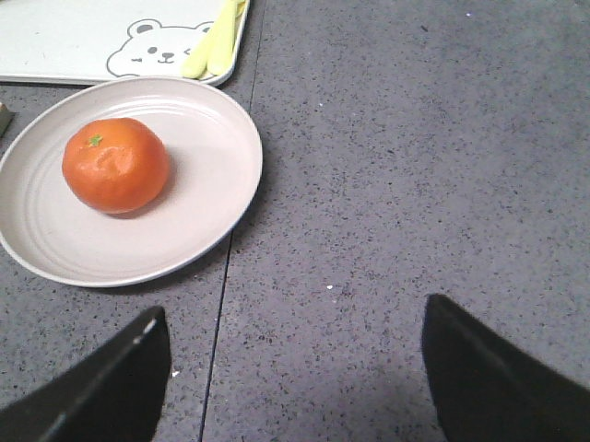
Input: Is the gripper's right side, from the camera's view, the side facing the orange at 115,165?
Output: No
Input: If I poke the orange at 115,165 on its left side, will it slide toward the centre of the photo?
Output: Yes
